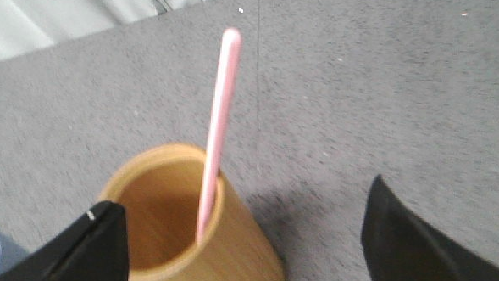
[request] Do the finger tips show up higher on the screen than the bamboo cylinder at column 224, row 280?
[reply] yes
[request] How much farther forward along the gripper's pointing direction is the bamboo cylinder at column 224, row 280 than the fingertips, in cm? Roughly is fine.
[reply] 9
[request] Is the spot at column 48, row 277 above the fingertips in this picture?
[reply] no
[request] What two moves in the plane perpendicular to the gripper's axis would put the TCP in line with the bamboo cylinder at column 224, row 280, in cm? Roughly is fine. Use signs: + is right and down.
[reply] (-1, 10)
